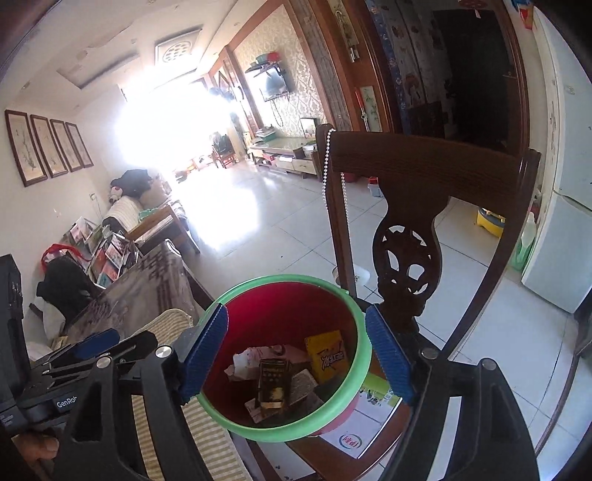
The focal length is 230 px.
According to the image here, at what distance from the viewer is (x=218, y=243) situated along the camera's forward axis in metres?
2.197

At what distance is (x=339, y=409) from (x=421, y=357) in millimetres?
159

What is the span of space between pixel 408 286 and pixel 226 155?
4.992m

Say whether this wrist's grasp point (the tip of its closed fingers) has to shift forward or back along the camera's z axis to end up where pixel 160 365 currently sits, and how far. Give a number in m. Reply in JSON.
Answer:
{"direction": "back", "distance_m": 0.065}

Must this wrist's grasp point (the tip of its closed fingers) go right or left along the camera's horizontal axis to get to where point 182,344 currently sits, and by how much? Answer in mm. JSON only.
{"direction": "left", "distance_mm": 49}

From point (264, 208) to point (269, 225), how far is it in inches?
14.79

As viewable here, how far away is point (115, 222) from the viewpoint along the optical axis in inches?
64.59

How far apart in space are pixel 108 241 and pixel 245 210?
155.6 centimetres

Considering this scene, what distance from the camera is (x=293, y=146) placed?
8.846ft

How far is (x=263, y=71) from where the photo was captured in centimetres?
243.5

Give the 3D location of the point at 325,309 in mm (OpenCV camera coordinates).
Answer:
(46, 92, 347)

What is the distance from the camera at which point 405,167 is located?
1.074ft

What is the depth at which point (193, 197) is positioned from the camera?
12.276ft

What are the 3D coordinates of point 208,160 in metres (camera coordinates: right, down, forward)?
(-2.112, -2.155, 4.934)

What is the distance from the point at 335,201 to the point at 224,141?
488.9 centimetres

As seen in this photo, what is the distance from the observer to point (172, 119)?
12.619ft

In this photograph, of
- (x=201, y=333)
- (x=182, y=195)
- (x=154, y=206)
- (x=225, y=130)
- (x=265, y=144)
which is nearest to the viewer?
(x=201, y=333)

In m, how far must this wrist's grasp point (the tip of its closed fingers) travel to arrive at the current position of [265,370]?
0.212

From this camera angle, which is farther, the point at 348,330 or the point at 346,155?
the point at 346,155

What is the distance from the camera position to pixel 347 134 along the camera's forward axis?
0.394 metres

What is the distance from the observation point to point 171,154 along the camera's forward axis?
164.58 inches

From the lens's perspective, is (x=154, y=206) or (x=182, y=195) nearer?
(x=154, y=206)

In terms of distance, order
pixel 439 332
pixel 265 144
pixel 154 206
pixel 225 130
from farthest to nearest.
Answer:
pixel 225 130 → pixel 265 144 → pixel 154 206 → pixel 439 332

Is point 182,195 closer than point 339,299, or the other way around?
point 339,299

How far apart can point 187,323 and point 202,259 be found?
179.0cm

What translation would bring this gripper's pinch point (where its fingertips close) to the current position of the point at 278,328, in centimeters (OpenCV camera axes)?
(-3.2, 10.3, 25.7)

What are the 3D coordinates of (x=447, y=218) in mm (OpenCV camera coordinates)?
(1151, -243, 1453)
